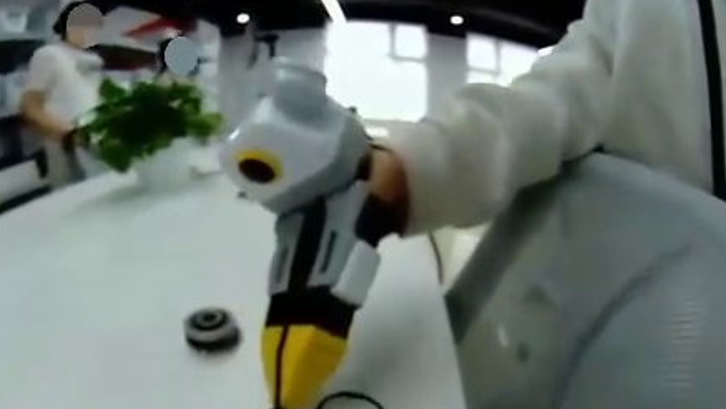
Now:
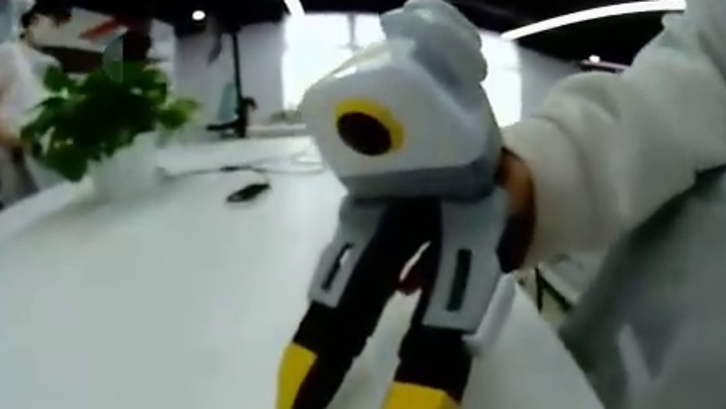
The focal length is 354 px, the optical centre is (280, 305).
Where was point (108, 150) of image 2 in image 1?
[149, 150]
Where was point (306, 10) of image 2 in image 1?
[348, 18]
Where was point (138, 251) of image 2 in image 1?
[166, 227]
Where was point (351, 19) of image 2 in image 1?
[392, 28]
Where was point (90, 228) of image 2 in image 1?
[132, 210]
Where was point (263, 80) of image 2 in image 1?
hidden
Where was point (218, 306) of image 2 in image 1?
[209, 260]
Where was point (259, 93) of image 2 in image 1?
hidden
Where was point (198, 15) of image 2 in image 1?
[243, 18]
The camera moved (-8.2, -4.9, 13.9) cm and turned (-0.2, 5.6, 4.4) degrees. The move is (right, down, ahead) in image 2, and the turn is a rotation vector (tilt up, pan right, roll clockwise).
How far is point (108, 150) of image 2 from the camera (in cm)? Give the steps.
Same point in image 1: (149, 150)
Lens distortion: too large to triangulate
Depth ≈ 54.6 cm
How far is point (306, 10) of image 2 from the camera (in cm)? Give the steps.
Same point in image 1: (348, 18)
Lens distortion: too large to triangulate
Depth ≈ 350.5 cm
